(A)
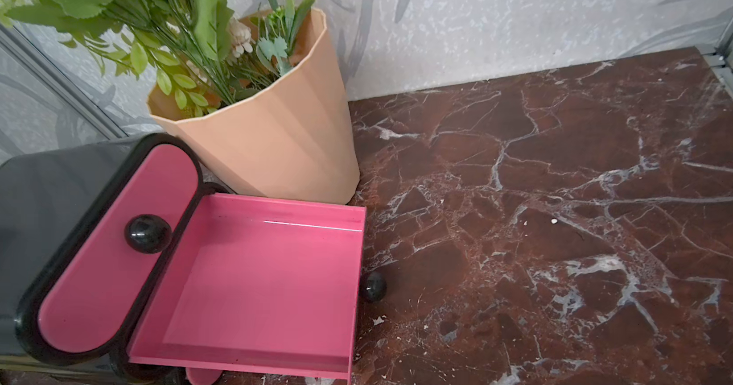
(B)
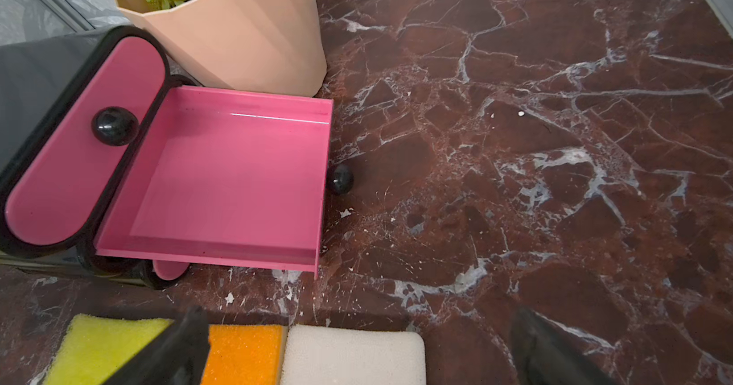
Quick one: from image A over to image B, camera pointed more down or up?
down
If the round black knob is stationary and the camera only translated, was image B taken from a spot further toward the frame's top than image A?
no
